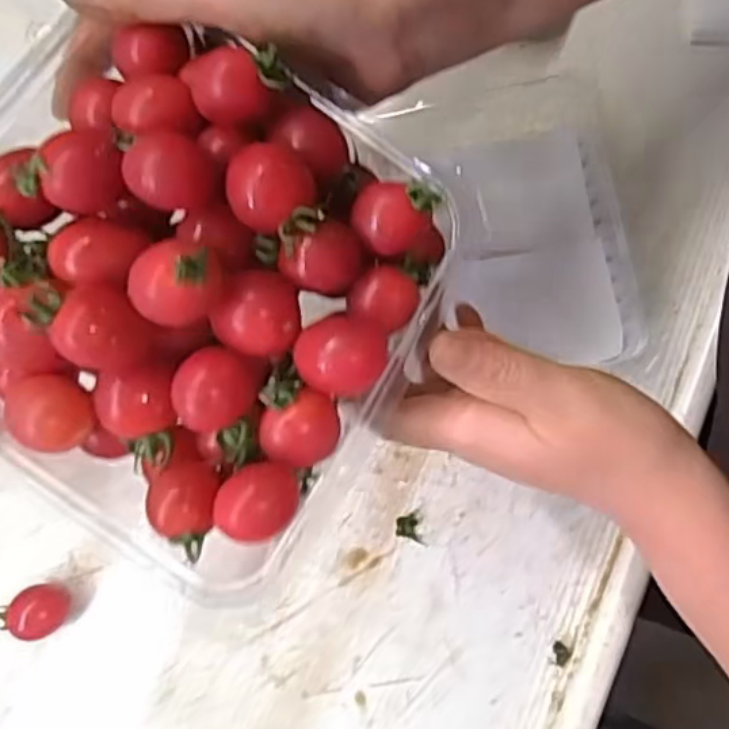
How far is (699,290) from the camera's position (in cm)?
42.7

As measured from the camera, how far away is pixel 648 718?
43.09 inches

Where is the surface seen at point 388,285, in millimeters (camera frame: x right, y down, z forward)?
(13, -33, 295)

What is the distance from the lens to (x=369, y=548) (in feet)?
1.522

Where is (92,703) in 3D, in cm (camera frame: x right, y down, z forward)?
(-14.2, 18.3, 52.0)

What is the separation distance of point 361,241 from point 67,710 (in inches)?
14.30

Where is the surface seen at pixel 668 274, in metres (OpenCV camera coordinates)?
(0.185, -0.056, 0.431)

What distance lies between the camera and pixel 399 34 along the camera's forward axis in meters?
0.285

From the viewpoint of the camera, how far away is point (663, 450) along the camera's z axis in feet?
0.941

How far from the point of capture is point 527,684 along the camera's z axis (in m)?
0.441

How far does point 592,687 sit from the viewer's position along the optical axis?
1.365 ft

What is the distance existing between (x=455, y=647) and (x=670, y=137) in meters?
0.320

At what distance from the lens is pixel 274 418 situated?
0.954 ft

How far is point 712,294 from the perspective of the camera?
423 millimetres
